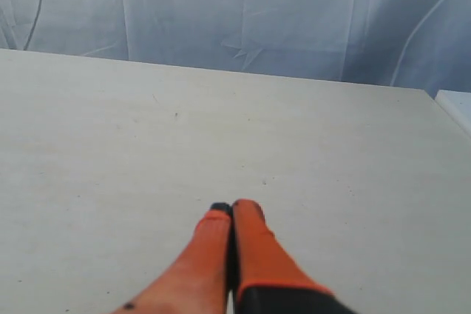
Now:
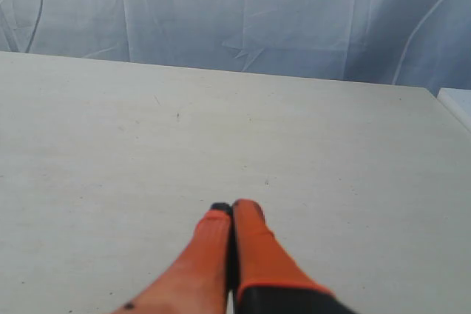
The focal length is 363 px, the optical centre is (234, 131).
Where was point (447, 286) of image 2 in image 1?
[444, 287]
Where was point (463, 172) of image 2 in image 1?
[460, 174]
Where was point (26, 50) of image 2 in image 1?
[25, 48]
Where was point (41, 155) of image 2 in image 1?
[39, 154]
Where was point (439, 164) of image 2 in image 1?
[436, 165]
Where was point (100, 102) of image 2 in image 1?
[99, 100]
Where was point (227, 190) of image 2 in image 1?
[224, 190]
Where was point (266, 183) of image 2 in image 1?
[264, 183]
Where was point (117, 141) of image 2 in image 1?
[115, 139]
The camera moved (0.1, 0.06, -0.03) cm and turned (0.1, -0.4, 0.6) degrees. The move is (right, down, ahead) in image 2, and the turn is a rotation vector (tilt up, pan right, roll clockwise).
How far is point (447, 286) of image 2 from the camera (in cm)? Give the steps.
Match in image 1: (444, 287)
Lens distortion: small
With the camera's turn undone = (444, 287) rotated by (-0.1, 0.4, -0.6) degrees = (449, 286)
Shift in x = 449 - 447 = 2 px, too small to triangulate
Depth by eye ≈ 32.5 cm
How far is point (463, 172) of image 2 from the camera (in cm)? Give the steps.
Match in image 1: (460, 174)
Lens distortion: small
With the camera's turn undone = (460, 174) rotated by (-0.1, 0.4, -0.6) degrees = (464, 172)
Shift in x = 464 - 463 = 1 px, too small to triangulate
Depth by eye ≈ 47.2 cm
